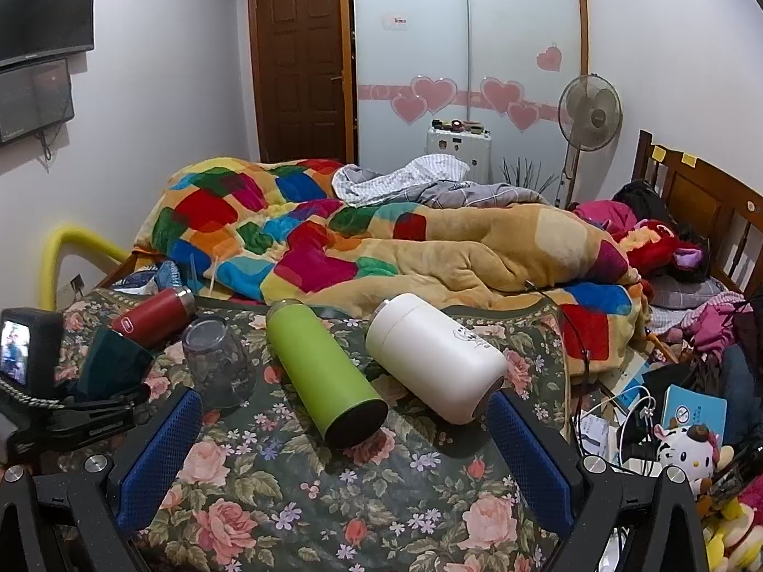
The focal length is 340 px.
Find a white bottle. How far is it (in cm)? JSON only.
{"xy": [448, 366], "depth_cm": 28.4}
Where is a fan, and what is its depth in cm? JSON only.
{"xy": [588, 110], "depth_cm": 115.2}
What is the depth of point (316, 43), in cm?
214.5
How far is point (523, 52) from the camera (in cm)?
145.1
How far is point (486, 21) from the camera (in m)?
1.398
